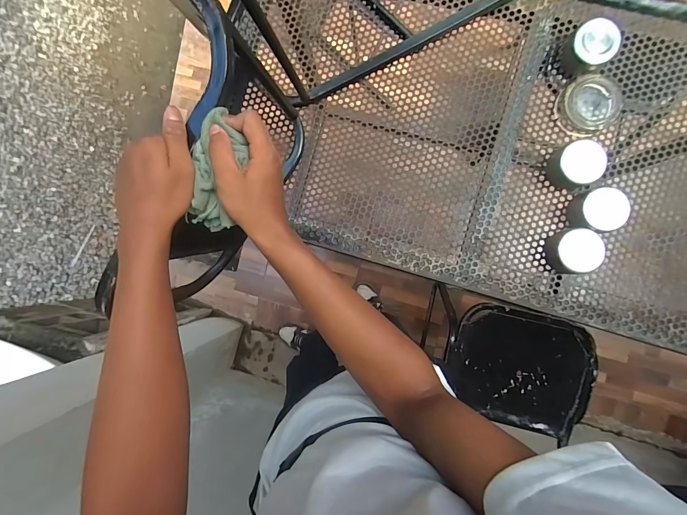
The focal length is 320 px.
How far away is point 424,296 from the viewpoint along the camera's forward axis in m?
1.421

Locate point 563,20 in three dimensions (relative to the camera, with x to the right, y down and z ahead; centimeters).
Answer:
(41.5, -44.6, 60.5)

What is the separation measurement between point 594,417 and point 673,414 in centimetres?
41.5

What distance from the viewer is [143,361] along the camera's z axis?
27.9 centimetres

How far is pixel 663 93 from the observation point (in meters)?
0.586

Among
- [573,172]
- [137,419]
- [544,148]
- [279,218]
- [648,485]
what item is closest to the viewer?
[648,485]

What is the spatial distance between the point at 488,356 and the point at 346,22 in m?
0.881

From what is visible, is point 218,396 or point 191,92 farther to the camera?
point 191,92

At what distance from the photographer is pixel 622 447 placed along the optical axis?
1.438 m

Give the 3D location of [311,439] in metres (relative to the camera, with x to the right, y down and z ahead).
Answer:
(-0.038, 0.216, 0.382)

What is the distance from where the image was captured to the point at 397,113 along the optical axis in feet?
2.119

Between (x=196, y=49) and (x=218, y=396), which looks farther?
(x=196, y=49)

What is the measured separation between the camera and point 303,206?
0.663m

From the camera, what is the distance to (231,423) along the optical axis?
105.1 cm

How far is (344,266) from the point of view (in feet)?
4.422

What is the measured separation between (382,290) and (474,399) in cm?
56.2

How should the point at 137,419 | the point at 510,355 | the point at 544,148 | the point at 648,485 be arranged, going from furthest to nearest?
the point at 510,355 → the point at 544,148 → the point at 137,419 → the point at 648,485

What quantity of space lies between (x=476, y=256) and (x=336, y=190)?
0.307 meters

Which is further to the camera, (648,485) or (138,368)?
(138,368)

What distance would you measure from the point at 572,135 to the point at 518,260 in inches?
9.94

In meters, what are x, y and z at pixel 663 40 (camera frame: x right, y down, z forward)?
(0.579, -0.393, 0.581)

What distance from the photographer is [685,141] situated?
1.904ft

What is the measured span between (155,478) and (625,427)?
188.1cm
